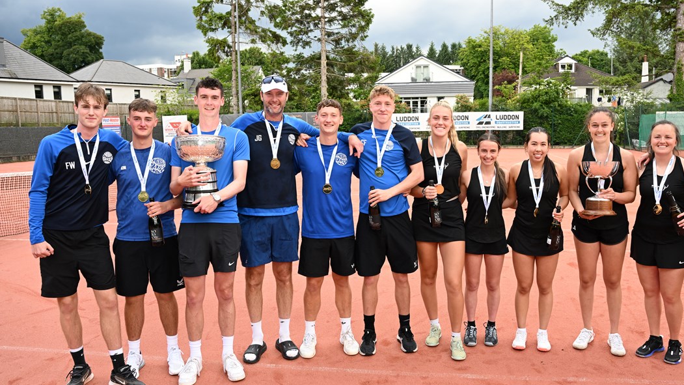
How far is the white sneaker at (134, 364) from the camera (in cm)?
452.7
